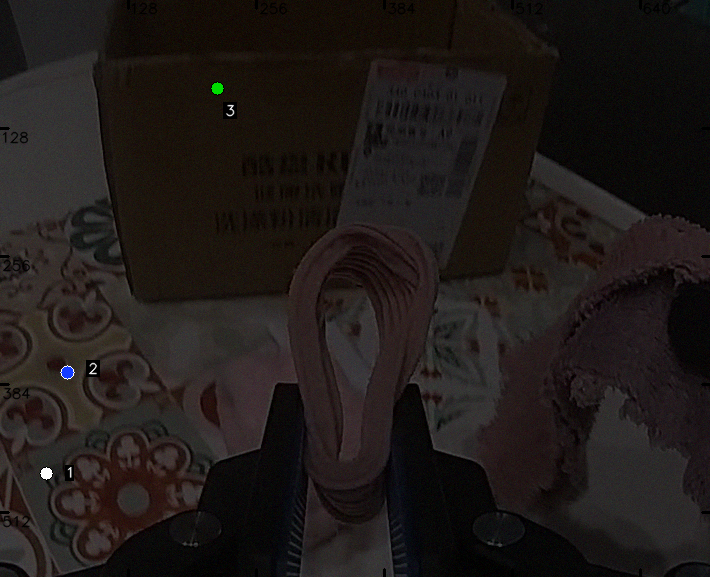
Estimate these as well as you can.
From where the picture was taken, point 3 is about 29 cm away.
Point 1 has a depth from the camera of 28 cm.
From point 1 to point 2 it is 7 cm.
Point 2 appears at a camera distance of 33 cm.
